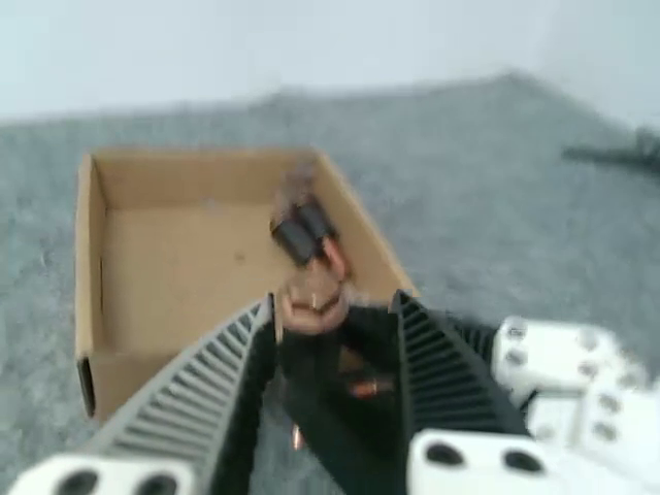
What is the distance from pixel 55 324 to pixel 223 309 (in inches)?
3.63

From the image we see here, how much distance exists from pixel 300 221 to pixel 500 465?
0.270 metres

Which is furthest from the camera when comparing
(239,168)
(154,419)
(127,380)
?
(239,168)

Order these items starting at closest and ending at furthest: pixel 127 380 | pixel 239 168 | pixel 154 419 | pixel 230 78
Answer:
1. pixel 154 419
2. pixel 127 380
3. pixel 239 168
4. pixel 230 78

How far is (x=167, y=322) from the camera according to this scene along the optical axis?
0.278 m

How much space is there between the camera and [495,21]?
623 millimetres

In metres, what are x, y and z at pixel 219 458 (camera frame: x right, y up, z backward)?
(-0.018, -0.034, -0.077)

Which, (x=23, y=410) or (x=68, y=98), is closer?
(x=23, y=410)

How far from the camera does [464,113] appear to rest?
56.2 centimetres

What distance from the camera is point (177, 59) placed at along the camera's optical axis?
17.65 inches

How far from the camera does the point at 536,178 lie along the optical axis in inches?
18.45

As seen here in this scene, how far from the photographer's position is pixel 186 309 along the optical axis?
287 millimetres

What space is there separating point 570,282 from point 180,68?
39.8 centimetres

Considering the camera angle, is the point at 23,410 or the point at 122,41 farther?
the point at 122,41

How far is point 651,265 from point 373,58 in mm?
367

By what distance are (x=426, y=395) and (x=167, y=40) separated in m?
0.446

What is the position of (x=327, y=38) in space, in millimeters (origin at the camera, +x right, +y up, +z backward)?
(-2, 235, -513)

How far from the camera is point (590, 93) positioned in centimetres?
65.6

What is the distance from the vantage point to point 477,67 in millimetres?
660

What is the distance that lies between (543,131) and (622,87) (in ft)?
0.545

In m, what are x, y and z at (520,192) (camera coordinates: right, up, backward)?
(0.183, 0.058, -0.446)

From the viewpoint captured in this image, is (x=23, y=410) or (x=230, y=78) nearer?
(x=23, y=410)

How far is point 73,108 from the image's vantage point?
43.1 cm
